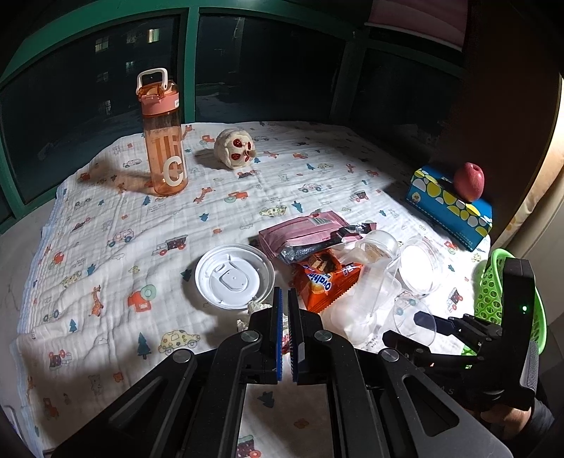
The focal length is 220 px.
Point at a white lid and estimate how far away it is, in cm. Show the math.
Pixel: (233, 276)
Edge pixels: (195, 277), (274, 277)
Size in the image = 274 − 195 = 79 px
Actual size ≈ 9.7 cm
Distance = focal length × actual size ÷ size in the image = 220 × 9.7 ÷ 79 = 27.0 cm
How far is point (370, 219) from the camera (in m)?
0.392
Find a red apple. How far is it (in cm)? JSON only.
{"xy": [465, 188], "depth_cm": 32.8}
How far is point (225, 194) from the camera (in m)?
0.391
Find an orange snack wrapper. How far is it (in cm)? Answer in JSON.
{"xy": [322, 279], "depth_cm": 22.0}
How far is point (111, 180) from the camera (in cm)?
39.2
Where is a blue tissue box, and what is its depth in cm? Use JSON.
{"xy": [435, 199], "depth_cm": 38.7}
